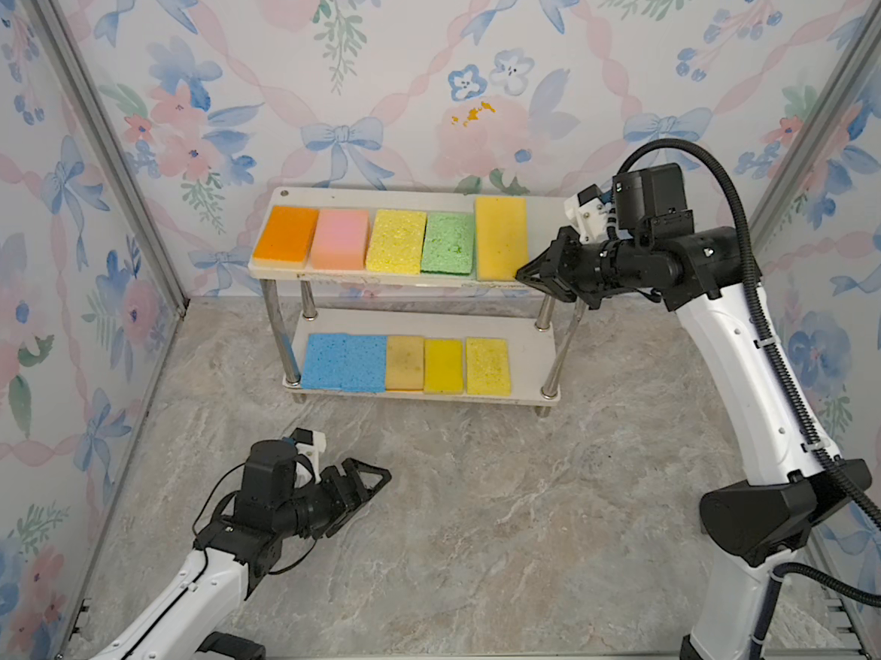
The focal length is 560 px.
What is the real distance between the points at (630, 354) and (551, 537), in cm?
44.1
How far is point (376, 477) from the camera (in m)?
0.968
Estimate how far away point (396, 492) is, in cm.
95.2
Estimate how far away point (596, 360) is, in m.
1.133
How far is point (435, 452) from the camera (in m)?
0.999
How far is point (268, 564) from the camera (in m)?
0.628
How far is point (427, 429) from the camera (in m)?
1.029
